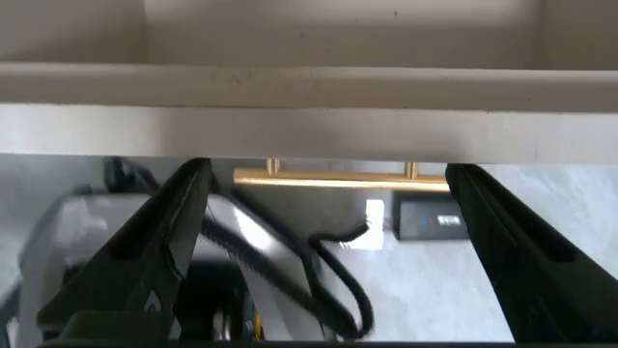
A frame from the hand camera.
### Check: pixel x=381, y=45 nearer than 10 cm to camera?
No.

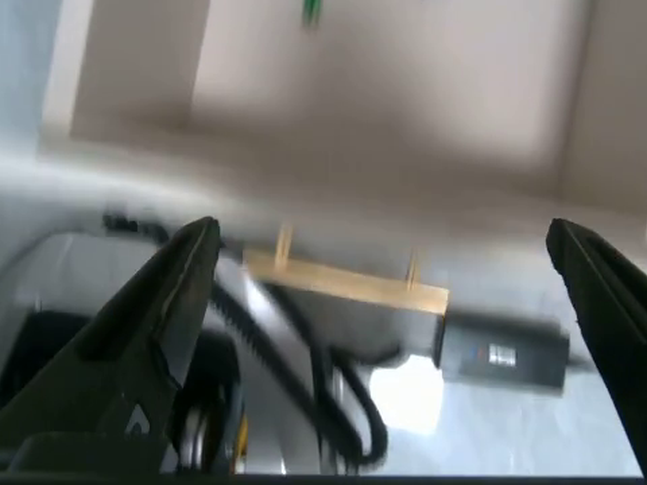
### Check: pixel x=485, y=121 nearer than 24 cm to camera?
No.

